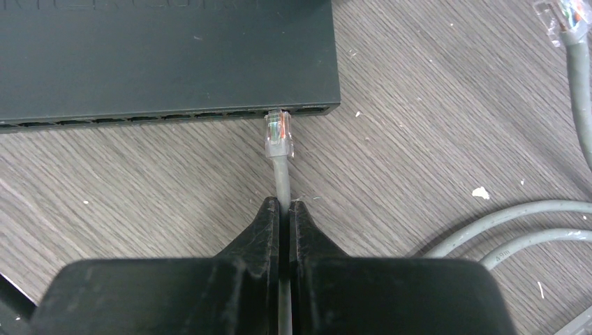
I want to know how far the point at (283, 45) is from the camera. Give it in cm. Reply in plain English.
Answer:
The point at (283, 45) has a depth from the camera of 13.3 centimeters.
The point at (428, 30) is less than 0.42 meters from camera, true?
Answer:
yes
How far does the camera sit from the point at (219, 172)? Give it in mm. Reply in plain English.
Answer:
Looking through the camera, the point at (219, 172) is about 149 millimeters away.
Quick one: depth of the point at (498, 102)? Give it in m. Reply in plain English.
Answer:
The point at (498, 102) is at a depth of 0.172 meters.
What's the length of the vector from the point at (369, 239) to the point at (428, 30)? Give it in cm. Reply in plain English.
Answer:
Measured point to point, the point at (369, 239) and the point at (428, 30) are 12.1 centimeters apart.
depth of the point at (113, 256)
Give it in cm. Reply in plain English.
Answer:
From the viewpoint of this photo, the point at (113, 256) is 14.1 centimeters away.
